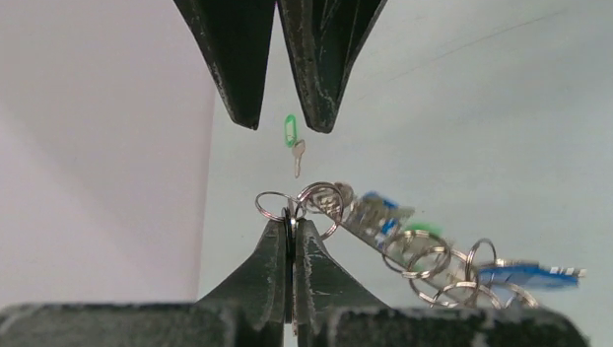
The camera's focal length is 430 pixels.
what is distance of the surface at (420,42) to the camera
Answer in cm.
I'd estimate 45.8 centimetres.
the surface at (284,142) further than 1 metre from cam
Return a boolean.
False
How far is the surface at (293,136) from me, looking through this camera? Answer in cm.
The surface at (293,136) sits about 59.2 centimetres away.
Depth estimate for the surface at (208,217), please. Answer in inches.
Somewhere near 29.6 inches.
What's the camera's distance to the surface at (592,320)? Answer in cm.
That's 30.0 centimetres.
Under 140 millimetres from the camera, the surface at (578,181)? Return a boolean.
False
